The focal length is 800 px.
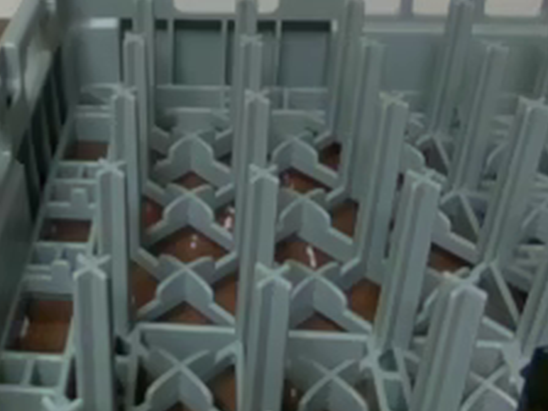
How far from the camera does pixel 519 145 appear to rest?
13.46 inches

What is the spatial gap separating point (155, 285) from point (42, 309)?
0.05 m

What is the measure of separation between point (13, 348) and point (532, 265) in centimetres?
22.6

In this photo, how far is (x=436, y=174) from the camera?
1.398ft

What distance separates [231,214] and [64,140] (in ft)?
0.33

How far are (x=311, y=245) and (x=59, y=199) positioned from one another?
0.13m

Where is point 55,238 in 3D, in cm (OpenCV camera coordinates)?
(-10.5, 1.6, 37.3)

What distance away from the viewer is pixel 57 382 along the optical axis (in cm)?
30.3

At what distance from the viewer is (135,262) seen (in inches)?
14.12

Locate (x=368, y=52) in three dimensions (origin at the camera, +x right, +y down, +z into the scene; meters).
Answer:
(0.047, -0.080, 0.424)

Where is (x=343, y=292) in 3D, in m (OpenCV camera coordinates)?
(0.028, 0.037, 0.367)

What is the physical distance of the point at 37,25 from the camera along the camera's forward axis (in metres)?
0.37

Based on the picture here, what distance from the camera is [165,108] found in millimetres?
458

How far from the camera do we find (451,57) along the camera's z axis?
0.47m

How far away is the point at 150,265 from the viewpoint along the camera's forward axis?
0.35 m

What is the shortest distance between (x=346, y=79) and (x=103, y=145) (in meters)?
0.14

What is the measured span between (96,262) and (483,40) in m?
0.32

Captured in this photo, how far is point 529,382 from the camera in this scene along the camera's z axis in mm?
105
